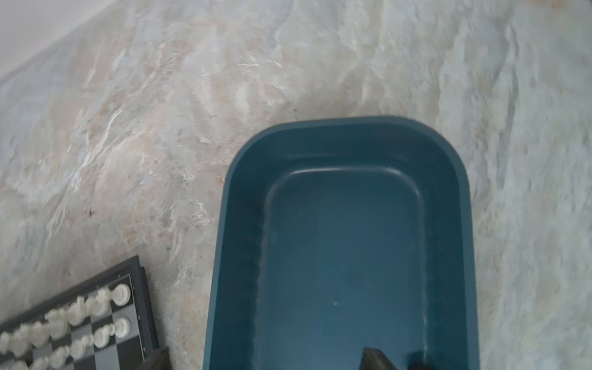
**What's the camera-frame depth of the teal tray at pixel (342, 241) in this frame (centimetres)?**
roughly 26.3 centimetres

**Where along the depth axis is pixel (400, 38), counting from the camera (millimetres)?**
roughly 301 millimetres

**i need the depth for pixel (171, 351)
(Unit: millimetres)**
roughly 275 millimetres

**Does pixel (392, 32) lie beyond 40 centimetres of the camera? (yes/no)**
no

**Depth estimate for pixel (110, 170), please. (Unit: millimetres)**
roughly 347 millimetres

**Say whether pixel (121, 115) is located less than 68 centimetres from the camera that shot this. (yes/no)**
yes

